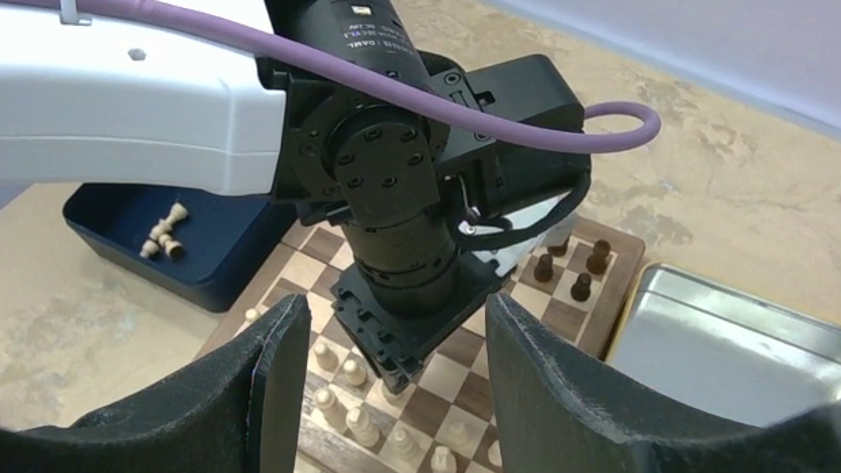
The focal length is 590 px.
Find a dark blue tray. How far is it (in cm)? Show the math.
Position in the image: (220, 269)
Opposite edges: (82, 236), (265, 257)
Size in the image = √((265 − 82)² + (257 − 236)²) = 184 px
Physical size ≈ 16.8 cm
Distance from the camera = focal length × physical size ÷ size in the image = 590 × 16.8 ÷ 184 = 53.9 cm
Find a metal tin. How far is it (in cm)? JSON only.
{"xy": [732, 354], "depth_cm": 46.8}
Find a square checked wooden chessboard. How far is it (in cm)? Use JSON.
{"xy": [440, 411], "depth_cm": 44.3}
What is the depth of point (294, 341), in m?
0.124
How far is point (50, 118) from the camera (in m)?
0.171
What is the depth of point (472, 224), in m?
0.290
